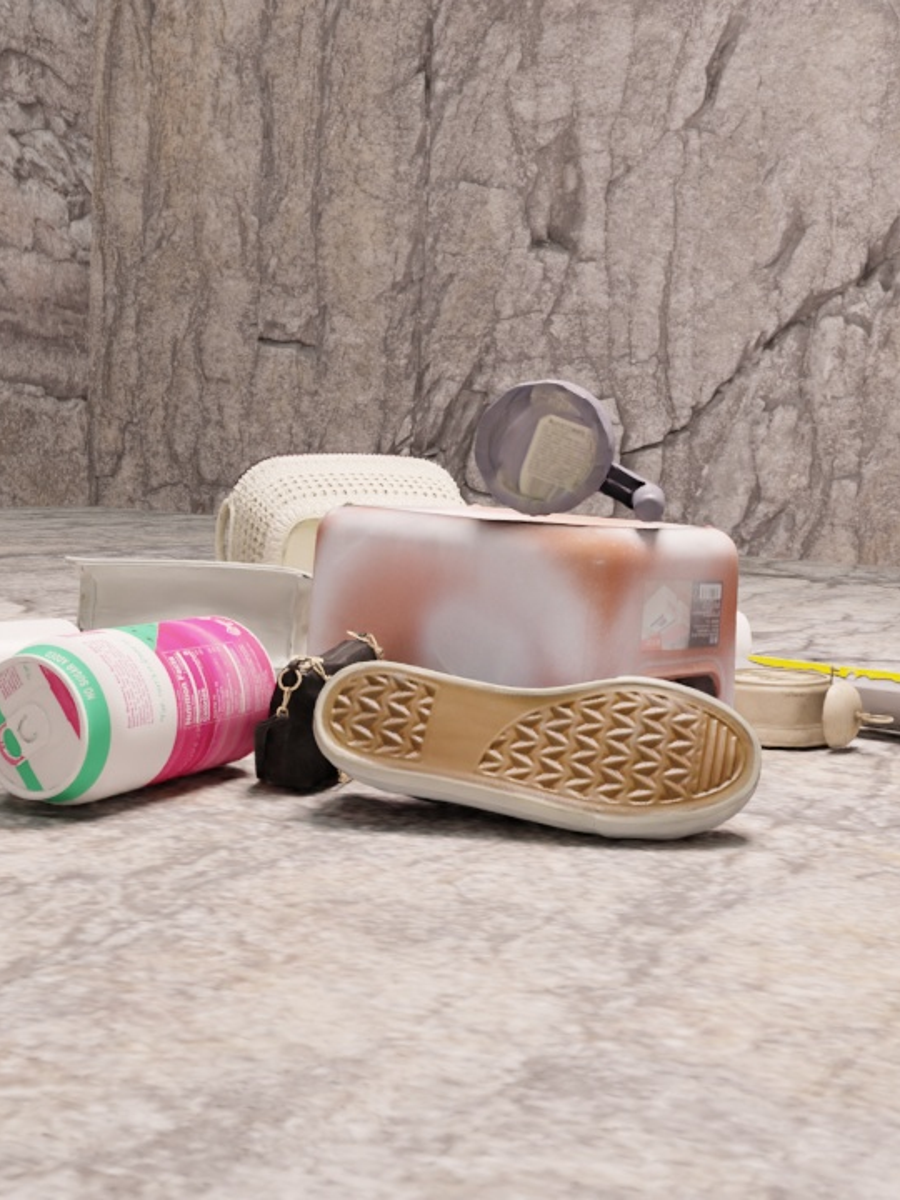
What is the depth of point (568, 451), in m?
0.887
